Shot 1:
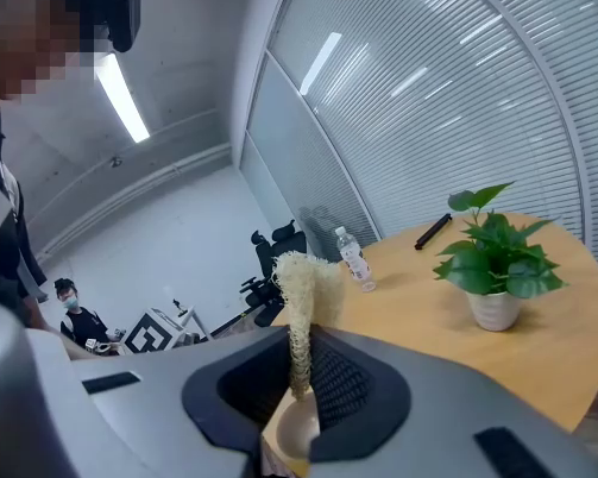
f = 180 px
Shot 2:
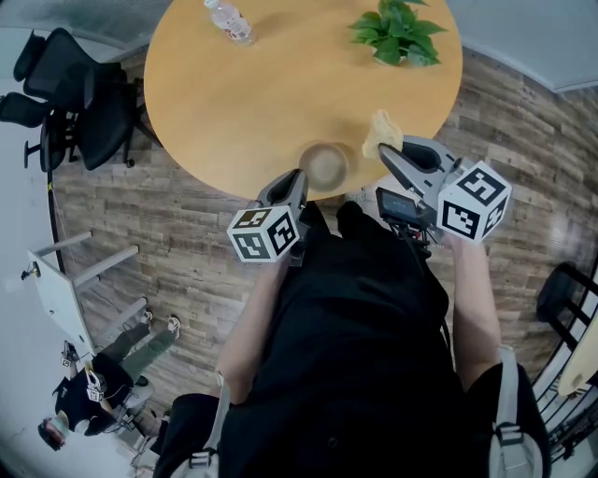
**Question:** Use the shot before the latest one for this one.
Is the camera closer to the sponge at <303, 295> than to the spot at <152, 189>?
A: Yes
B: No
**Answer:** A: Yes

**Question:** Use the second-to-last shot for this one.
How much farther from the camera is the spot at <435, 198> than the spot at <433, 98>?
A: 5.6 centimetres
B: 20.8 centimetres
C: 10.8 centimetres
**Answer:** B: 20.8 centimetres

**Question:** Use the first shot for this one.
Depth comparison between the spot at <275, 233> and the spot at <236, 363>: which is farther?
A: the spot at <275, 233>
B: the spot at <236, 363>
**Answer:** A: the spot at <275, 233>

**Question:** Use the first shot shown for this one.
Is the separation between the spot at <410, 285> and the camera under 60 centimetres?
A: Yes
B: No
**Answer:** A: Yes

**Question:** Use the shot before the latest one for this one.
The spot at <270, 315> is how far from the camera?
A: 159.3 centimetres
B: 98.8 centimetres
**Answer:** A: 159.3 centimetres

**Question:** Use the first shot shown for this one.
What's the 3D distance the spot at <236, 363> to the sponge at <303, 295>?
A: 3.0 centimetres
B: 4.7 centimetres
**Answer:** B: 4.7 centimetres

